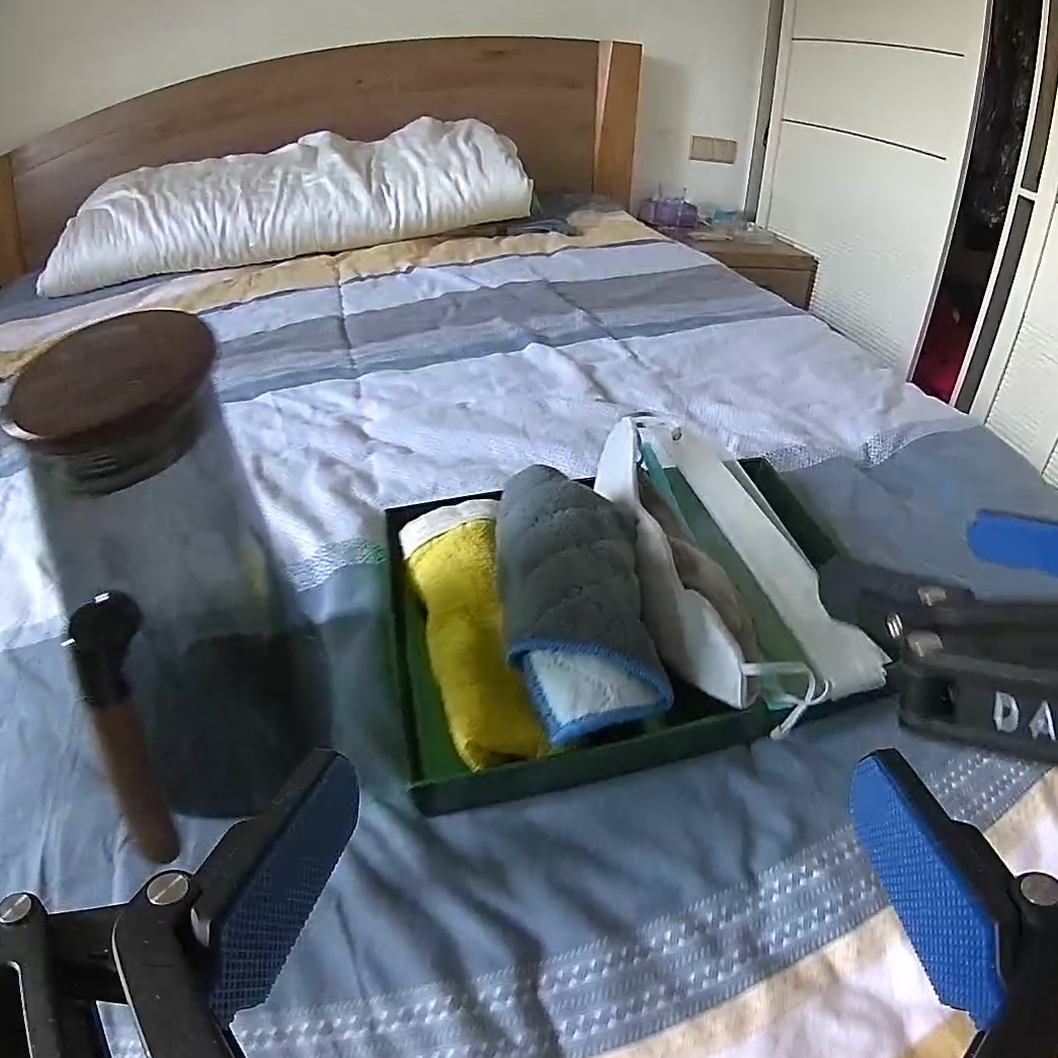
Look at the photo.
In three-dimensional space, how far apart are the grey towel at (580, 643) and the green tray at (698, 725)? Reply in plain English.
7.0 centimetres
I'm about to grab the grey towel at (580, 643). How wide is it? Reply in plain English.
About 7.0 centimetres across.
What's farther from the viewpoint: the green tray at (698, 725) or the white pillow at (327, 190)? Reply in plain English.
The white pillow, by depth.
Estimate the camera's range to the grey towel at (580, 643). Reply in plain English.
Roughly 28.8 centimetres from the viewpoint.
